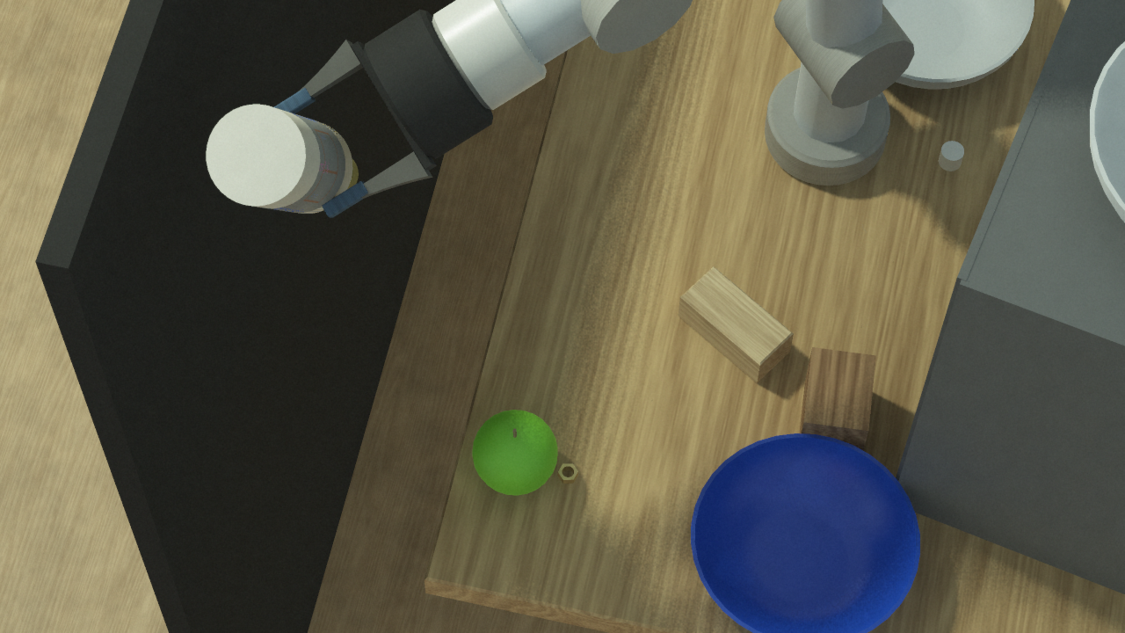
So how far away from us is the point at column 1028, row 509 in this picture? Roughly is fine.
About 6 ft.
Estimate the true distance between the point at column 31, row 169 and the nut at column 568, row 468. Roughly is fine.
About 4 ft.
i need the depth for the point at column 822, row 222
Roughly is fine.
About 7 ft.
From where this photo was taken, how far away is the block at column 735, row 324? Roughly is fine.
About 6 ft.
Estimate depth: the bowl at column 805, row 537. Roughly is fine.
About 6 ft.
